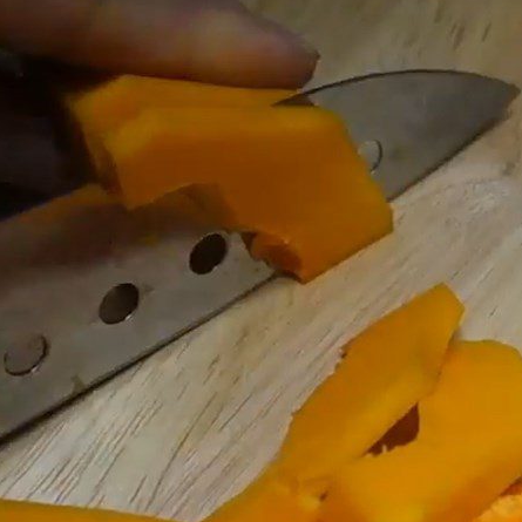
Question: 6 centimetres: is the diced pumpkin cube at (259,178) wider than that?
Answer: no

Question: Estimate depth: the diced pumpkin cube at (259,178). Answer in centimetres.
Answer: The range from the camera to the diced pumpkin cube at (259,178) is 39.7 centimetres.

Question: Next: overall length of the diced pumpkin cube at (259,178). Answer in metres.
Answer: The physical length of the diced pumpkin cube at (259,178) comes to roughly 0.056 metres.

